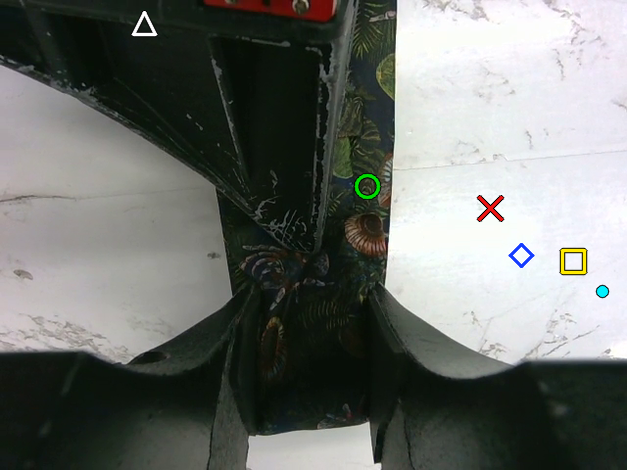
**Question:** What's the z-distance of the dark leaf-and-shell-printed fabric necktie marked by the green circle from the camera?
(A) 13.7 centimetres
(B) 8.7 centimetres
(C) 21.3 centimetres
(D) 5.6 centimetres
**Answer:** (A) 13.7 centimetres

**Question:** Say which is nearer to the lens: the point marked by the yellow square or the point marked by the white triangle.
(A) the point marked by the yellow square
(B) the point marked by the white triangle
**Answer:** (B) the point marked by the white triangle

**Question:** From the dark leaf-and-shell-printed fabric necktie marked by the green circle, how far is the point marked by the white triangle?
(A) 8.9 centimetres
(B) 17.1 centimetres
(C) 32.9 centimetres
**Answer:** (A) 8.9 centimetres

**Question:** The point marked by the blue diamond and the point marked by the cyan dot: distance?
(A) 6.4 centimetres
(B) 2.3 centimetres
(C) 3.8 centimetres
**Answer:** (C) 3.8 centimetres

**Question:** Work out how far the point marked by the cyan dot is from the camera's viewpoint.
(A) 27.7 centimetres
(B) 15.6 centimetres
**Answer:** (B) 15.6 centimetres

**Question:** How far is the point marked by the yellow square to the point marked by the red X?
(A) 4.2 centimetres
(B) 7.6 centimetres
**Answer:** (A) 4.2 centimetres

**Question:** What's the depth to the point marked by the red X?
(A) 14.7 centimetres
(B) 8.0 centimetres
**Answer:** (A) 14.7 centimetres

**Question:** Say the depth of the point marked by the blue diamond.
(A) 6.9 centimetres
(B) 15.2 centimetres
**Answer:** (B) 15.2 centimetres

